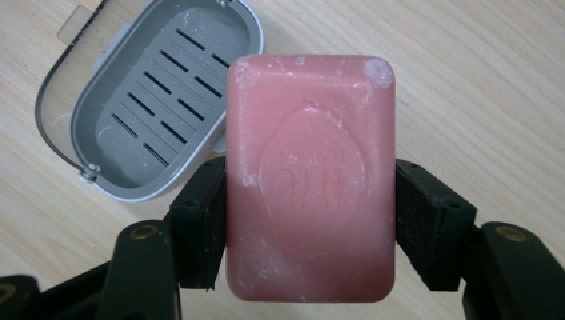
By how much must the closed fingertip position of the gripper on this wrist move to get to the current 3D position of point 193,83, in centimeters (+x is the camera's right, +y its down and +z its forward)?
(-6.0, -5.1, 5.5)

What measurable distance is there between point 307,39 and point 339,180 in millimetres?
153

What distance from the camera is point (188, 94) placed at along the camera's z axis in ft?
0.55

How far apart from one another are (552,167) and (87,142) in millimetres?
310

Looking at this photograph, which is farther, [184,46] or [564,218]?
[564,218]

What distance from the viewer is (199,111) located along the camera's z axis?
164 millimetres

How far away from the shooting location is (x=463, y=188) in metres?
0.21

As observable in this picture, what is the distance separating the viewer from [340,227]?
84mm

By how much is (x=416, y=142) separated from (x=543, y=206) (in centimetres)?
10.3

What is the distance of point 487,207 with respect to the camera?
20.7cm

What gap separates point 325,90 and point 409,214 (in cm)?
4.2

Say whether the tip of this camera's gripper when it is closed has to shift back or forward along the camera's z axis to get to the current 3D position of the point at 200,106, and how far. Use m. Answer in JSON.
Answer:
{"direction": "forward", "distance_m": 0.052}

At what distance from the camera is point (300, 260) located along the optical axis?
0.277 ft

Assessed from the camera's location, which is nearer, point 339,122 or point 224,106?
point 339,122

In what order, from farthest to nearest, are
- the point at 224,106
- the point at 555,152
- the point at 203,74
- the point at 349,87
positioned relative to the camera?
1. the point at 555,152
2. the point at 203,74
3. the point at 224,106
4. the point at 349,87

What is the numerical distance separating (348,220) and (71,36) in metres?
0.24

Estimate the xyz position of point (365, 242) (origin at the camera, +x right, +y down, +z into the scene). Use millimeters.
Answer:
(24, 24, 84)

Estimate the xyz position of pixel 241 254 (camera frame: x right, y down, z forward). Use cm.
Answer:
(-1.2, 2.8, 8.6)

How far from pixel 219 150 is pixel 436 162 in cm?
15.3

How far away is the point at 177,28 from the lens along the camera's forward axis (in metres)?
0.17

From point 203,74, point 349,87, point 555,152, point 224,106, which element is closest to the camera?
point 349,87

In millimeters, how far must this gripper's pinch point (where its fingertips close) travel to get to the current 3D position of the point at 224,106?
60

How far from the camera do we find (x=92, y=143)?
6.68 inches

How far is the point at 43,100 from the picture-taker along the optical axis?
0.20 meters

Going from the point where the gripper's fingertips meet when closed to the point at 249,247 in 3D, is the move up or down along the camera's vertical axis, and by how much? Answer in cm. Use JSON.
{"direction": "down", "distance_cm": 1.9}

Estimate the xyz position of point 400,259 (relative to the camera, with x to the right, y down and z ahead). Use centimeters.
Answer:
(8.5, 7.2, 20.8)

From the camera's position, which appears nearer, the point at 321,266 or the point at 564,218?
the point at 321,266
